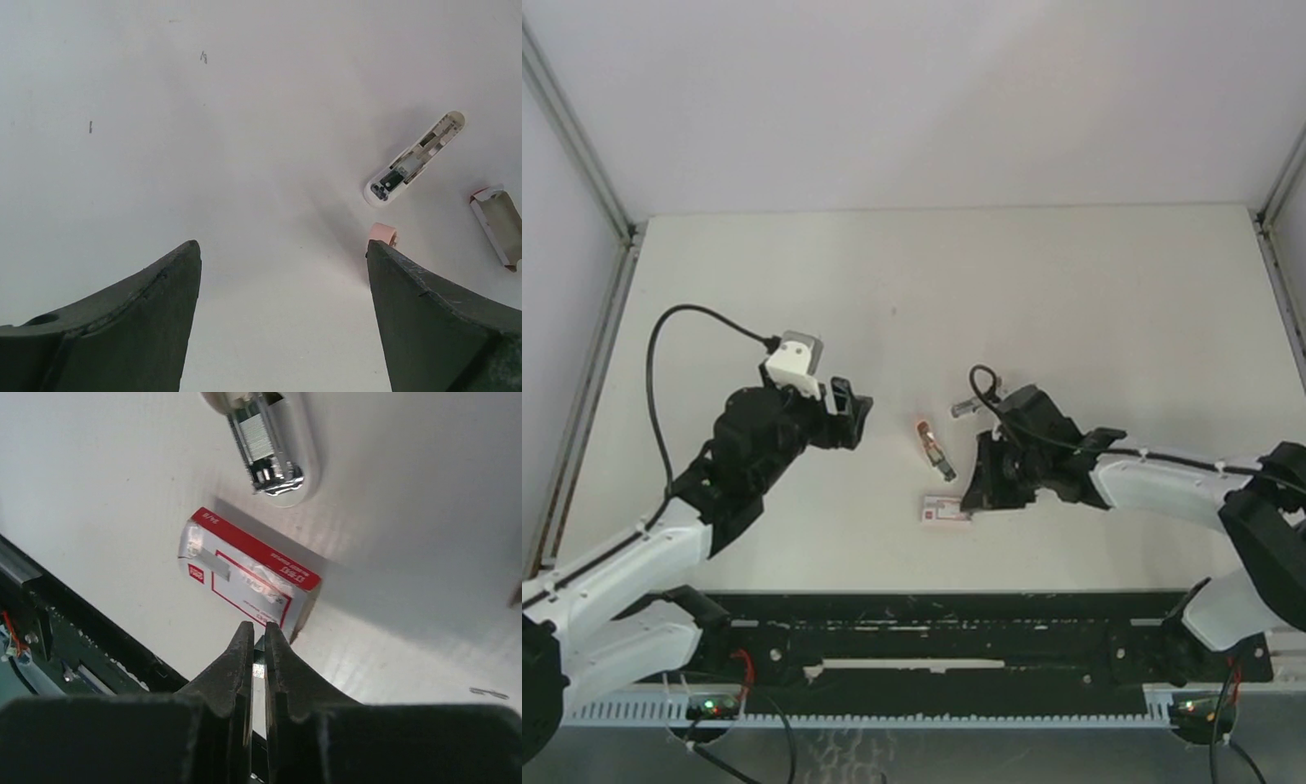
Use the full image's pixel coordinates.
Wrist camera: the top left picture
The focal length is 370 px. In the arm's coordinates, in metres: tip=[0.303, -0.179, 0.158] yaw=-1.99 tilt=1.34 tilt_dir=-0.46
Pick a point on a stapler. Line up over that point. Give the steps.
Stapler: pixel (418, 157)
Where the gripper would land: (253, 313)
Gap right in the picture ≈ 0.146 m
Gap up in the picture ≈ 0.139 m
Picture right, in the arm's axes = (cos(yaw), sin(yaw)) = (cos(-1.99), sin(-1.99)) = (-0.407, -0.913)
Picture up, in the arm's axes = (-sin(yaw), cos(yaw)) = (0.913, -0.407)
Move = gap right * picture right + gap up * picture up = 0.146 * (-0.407, -0.913) + 0.139 * (0.913, -0.407) = (0.067, -0.190) m
New position = tip + move = (0.303, -0.179) + (0.067, -0.190) = (0.370, -0.369) m
Length of the move = sqrt(0.067^2 + (-0.190)^2) = 0.201 m
Lined up to begin with (within 0.02 m)? 0.201 >= 0.02, so no
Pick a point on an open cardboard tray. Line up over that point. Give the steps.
Open cardboard tray: pixel (504, 226)
Where the gripper would land: (253, 313)
Gap right in the picture ≈ 0.236 m
Gap up in the picture ≈ 0.085 m
Picture right, in the arm's axes = (cos(yaw), sin(yaw)) = (cos(-1.99), sin(-1.99)) = (-0.407, -0.913)
Picture up, in the arm's axes = (-sin(yaw), cos(yaw)) = (0.913, -0.407)
Move = gap right * picture right + gap up * picture up = 0.236 * (-0.407, -0.913) + 0.085 * (0.913, -0.407) = (-0.018, -0.250) m
New position = tip + move = (0.303, -0.179) + (-0.018, -0.250) = (0.285, -0.429) m
Length of the move = sqrt((-0.018)^2 + (-0.250)^2) = 0.251 m
Lined up to begin with (within 0.02 m)? 0.251 >= 0.02, so no
